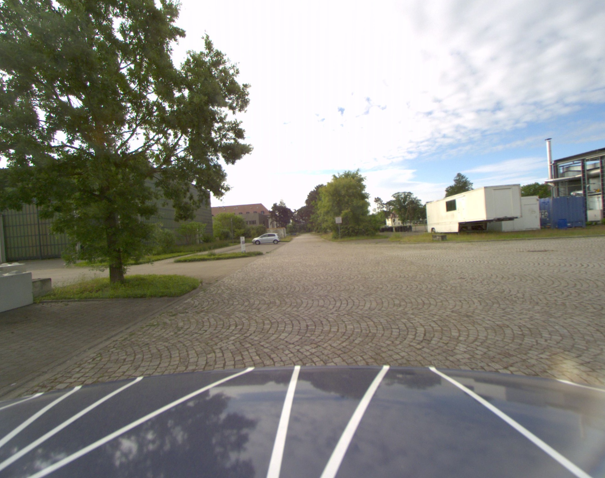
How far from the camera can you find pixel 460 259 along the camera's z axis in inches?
425

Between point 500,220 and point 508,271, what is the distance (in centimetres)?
1370

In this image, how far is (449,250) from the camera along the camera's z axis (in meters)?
15.6

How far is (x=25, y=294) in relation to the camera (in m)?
6.36

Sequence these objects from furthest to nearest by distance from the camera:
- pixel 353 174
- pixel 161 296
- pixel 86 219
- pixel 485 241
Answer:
pixel 353 174, pixel 485 241, pixel 86 219, pixel 161 296

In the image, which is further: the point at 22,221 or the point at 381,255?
the point at 22,221

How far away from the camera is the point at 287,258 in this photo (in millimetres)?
16481

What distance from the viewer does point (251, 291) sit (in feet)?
24.8

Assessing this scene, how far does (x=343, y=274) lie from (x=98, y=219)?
25.2ft

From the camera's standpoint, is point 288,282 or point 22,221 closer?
point 288,282

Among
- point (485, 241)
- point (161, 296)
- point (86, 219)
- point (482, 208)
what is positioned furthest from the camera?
point (482, 208)

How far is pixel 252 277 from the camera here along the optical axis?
10.0 meters

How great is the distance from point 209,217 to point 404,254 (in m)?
41.1

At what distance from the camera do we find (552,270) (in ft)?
25.3

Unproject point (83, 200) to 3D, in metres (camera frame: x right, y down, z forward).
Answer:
(-6.31, -1.10, 7.41)

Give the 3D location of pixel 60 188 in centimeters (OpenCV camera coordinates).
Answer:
(-528, -111, 562)

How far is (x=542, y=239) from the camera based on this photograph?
17.1m

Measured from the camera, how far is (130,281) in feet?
29.3

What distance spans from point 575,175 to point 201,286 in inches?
1417

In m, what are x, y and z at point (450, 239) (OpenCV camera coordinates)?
(11.60, 0.00, 20.78)

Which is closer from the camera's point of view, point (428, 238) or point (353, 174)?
point (428, 238)

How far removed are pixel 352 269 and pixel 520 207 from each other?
54.5 feet

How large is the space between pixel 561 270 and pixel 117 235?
12912 mm
